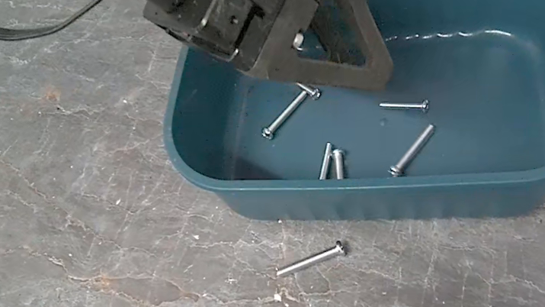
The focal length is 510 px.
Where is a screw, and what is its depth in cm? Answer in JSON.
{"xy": [337, 250], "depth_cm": 31.7}
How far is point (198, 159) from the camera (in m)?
0.324
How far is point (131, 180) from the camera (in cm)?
37.5
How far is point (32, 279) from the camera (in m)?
0.351
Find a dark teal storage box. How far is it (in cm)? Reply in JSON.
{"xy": [485, 11], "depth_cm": 36.8}
